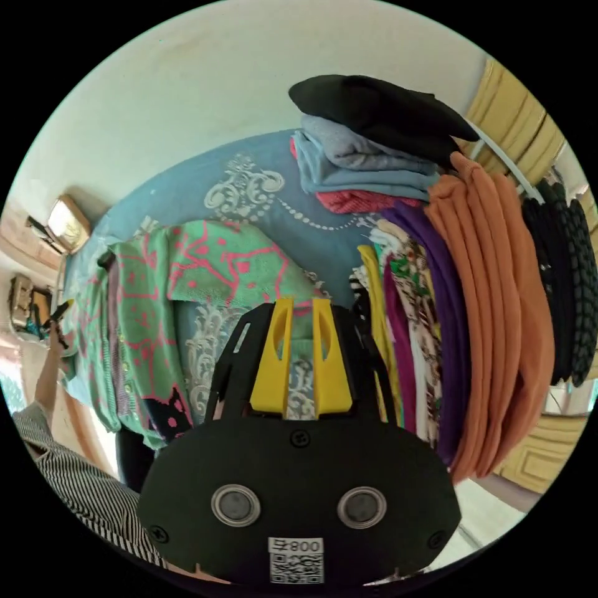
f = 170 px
**Question:** the camera and point <174, 344> less than 16 cm apart?
**Answer:** No.

**Question:** From where this photo was taken, how far away is point <164, 359>?
**Answer:** 31.5 cm.

**Question:** How far back from the lens is point <211, 308>?
**Answer:** 33.4 cm.

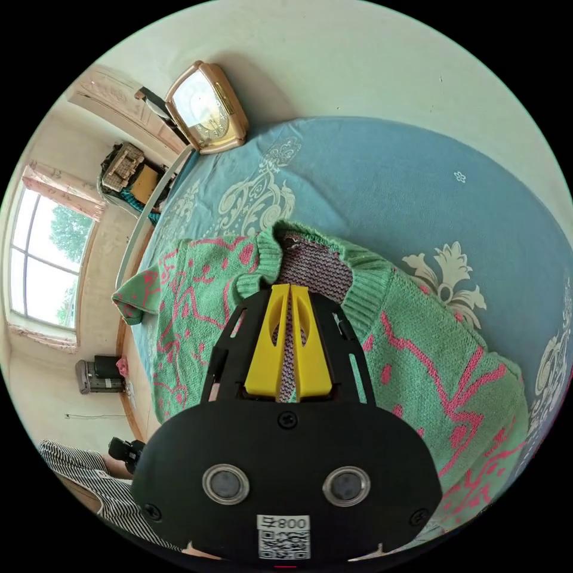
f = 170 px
**Question:** the camera and point <237, 253> less than 40 cm apart?
**Answer:** Yes.

**Question:** From where this photo was taken, how far away is point <296, 236>?
**Answer:** 22.9 cm.

**Question:** How far back from the lens is point <203, 178>?
**Answer:** 51.4 cm.

